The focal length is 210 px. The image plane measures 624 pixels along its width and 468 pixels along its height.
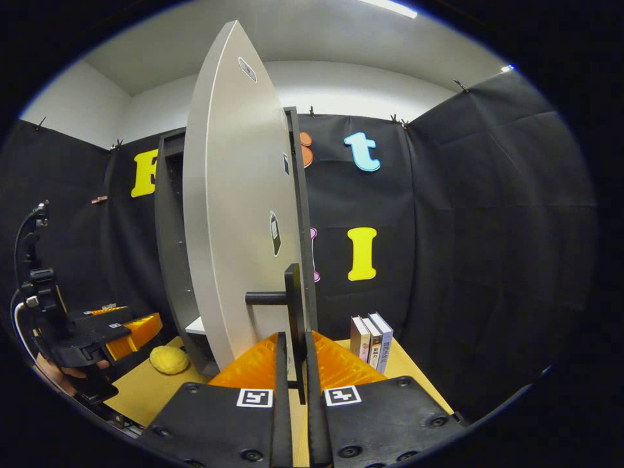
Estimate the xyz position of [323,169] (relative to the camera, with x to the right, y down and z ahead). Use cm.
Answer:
(6.0, -35.0, 95.1)

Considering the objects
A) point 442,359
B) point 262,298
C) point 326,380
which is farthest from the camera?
point 442,359

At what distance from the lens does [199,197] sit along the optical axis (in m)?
0.097

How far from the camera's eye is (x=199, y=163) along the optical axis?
9.6 centimetres

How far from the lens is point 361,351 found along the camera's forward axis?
539 mm

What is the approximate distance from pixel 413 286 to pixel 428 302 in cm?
14.7

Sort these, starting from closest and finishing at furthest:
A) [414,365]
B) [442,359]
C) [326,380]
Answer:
[326,380]
[414,365]
[442,359]

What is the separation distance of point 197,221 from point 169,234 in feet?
1.358

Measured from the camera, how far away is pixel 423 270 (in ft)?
3.060

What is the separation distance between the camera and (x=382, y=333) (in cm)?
51.6

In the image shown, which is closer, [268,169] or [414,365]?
[268,169]

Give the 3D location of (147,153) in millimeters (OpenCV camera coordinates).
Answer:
(-826, -484, 737)

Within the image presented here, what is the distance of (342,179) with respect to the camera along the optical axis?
0.962 m

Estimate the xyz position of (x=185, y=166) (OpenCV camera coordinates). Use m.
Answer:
(-0.070, -0.044, 0.096)

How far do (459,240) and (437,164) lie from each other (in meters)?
0.409

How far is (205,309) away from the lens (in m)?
0.099

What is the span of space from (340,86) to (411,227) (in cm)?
110.4

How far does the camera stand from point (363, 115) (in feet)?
3.375

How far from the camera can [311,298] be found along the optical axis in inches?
16.61

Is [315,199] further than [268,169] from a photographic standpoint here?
Yes

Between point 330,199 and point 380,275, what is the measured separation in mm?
495

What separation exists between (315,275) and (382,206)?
50.6 cm
